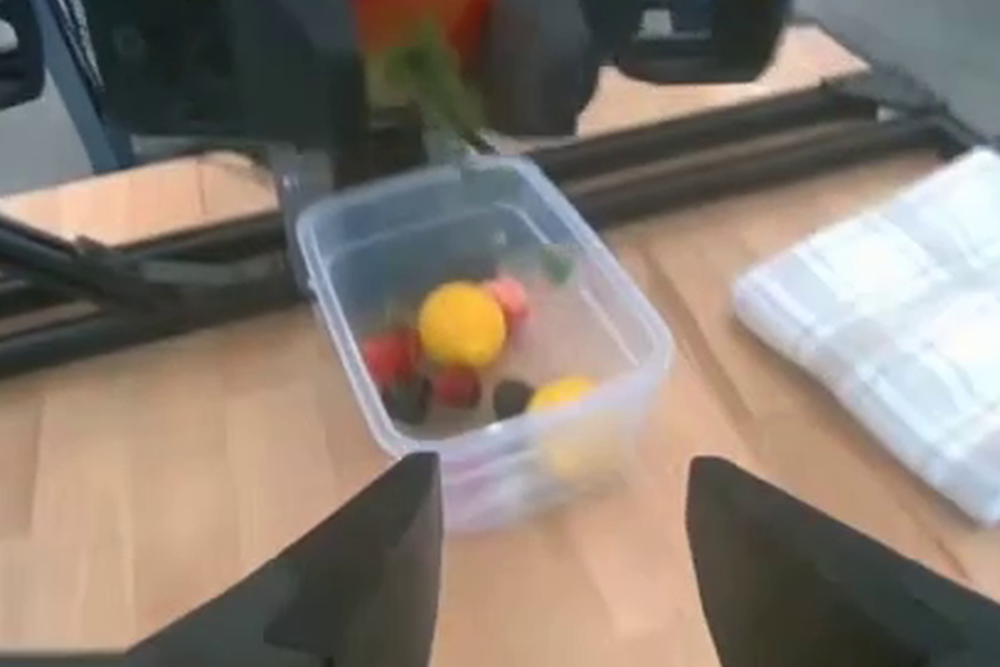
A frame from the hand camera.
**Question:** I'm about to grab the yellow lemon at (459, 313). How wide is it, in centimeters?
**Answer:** 4.3 cm

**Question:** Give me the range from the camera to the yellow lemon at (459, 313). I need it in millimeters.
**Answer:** 395 mm

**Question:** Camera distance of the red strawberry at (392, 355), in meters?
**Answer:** 0.398 m

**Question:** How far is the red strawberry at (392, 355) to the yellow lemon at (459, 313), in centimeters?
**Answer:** 3.9 cm

